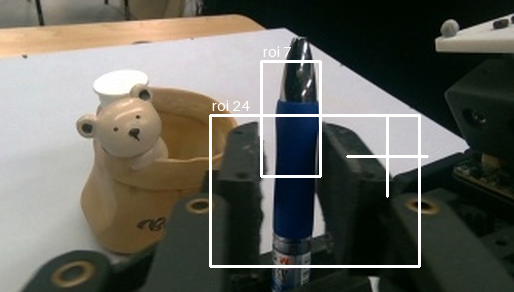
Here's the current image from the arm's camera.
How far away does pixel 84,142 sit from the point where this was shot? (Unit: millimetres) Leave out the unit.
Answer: 268
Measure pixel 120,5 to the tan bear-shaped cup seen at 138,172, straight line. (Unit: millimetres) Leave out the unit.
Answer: 2267
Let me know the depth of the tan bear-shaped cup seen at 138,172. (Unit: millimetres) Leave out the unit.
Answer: 166
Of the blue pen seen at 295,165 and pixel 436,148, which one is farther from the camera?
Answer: pixel 436,148
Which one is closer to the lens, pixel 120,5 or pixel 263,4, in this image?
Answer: pixel 263,4
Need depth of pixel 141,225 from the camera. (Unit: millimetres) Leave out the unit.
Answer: 188
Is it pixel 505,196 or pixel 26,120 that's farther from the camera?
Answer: pixel 26,120
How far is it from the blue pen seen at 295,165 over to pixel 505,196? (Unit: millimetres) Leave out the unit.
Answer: 79
